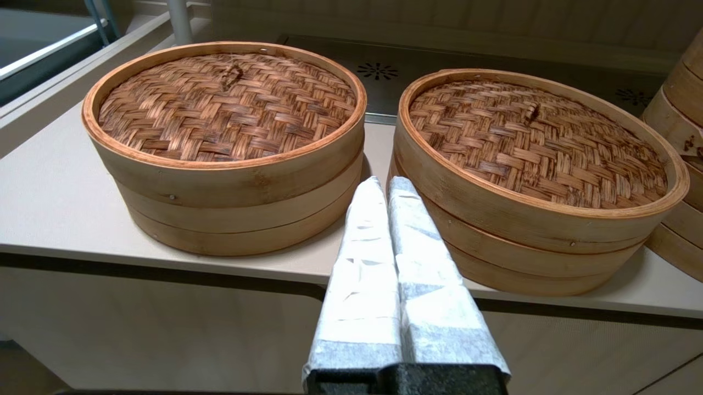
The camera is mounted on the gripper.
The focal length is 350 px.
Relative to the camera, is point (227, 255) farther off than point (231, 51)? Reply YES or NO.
NO

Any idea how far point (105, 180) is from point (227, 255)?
about 6.7 in

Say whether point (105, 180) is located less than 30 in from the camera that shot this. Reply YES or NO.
YES

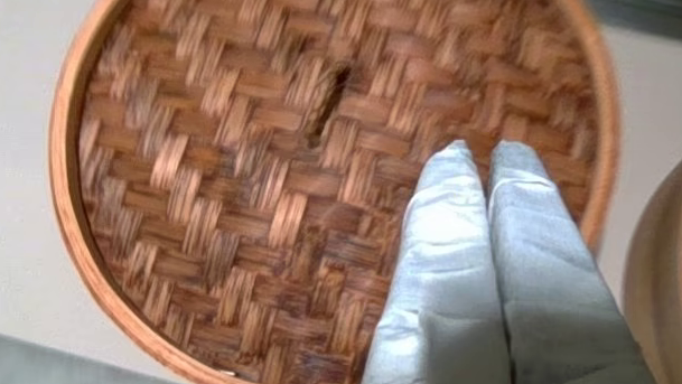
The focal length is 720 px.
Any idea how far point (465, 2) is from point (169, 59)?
about 5.5 in

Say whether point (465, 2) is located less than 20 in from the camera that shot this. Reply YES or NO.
YES

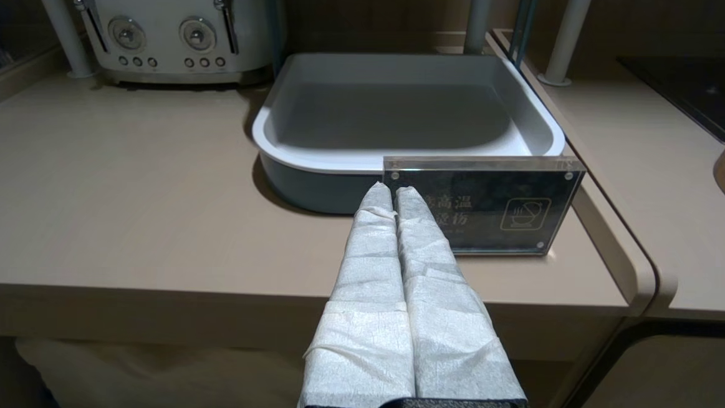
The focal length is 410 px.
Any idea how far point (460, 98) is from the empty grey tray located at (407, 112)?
about 3.6 in

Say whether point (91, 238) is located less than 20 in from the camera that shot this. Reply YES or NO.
YES

